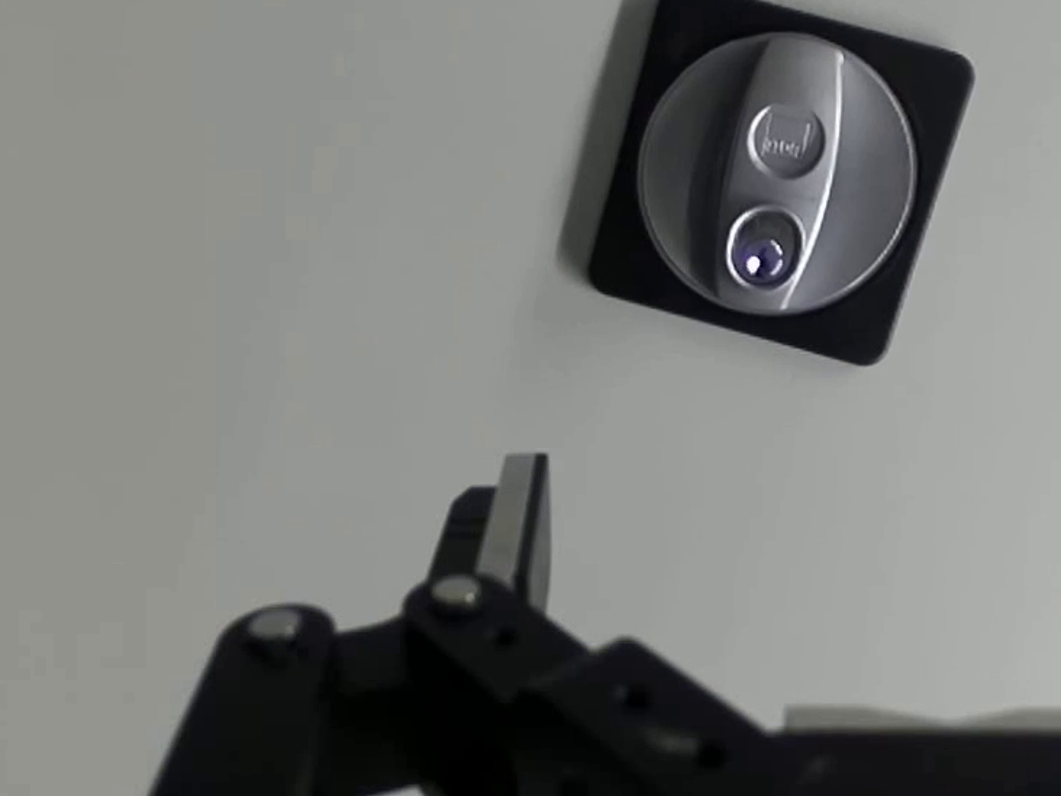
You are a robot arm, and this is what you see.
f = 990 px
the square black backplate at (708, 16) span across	9 centimetres.
